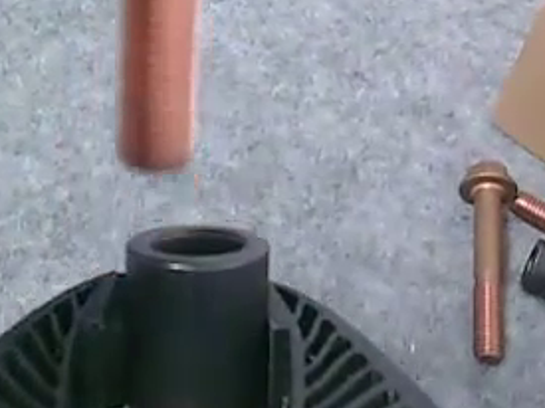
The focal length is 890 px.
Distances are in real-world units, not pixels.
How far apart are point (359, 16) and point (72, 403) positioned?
30.9 centimetres

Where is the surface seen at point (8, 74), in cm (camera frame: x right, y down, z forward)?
(-10.3, -5.0, 34.3)

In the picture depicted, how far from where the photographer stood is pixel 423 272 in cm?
31.3

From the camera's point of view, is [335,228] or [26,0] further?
[26,0]

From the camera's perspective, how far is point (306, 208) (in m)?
0.322

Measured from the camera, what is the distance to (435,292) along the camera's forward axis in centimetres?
30.9

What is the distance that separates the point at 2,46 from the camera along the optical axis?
351 millimetres

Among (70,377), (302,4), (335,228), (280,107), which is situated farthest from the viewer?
(302,4)

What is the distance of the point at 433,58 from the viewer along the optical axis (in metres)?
0.379

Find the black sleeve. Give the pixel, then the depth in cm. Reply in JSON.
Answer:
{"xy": [197, 393], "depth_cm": 12.0}

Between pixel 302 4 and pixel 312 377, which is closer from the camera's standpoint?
pixel 312 377

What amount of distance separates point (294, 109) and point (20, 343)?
250 millimetres

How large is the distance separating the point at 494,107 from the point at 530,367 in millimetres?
107

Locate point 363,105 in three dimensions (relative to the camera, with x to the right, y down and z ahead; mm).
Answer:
(37, -39, 358)

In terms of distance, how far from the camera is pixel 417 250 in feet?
1.046

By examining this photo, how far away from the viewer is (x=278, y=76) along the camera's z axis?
361 mm

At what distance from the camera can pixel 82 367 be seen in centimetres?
11.4

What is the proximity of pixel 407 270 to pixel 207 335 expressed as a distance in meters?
0.202
